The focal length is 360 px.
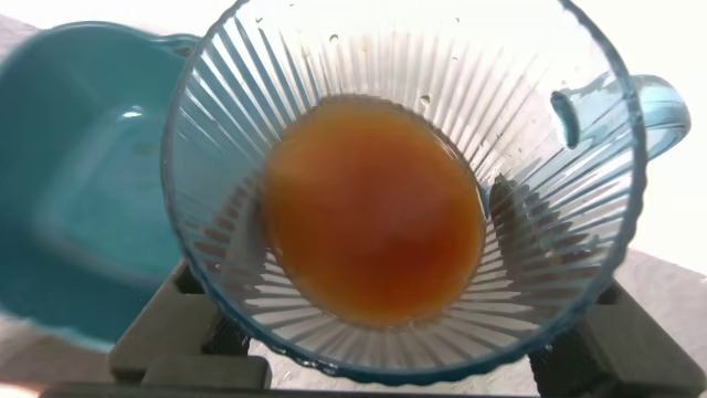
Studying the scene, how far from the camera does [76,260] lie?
11.45 inches

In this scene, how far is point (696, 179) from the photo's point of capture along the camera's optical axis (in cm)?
36.8

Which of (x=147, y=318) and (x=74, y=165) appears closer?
(x=147, y=318)

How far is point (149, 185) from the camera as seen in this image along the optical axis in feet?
1.071

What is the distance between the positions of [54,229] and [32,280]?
2.40 inches

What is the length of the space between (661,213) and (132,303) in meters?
0.532

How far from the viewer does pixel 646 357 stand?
73 mm

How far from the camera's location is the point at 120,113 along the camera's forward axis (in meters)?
0.329

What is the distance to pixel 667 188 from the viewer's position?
0.377 metres

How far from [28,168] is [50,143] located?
0.025 metres

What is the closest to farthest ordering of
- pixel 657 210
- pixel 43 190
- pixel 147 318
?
pixel 147 318
pixel 43 190
pixel 657 210

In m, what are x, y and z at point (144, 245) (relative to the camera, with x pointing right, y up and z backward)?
(-0.181, -0.037, -0.311)

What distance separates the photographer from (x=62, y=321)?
0.741ft

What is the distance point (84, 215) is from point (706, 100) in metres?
0.564

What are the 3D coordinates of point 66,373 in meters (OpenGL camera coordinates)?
(-0.223, -0.133, -0.278)

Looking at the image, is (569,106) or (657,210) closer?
(569,106)

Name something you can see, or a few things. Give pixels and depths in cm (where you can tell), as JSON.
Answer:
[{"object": "cup", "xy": [574, 231]}, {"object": "liquid", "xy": [373, 210]}, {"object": "teal basin", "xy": [77, 188], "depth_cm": 30.9}]

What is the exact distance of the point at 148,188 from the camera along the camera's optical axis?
326mm
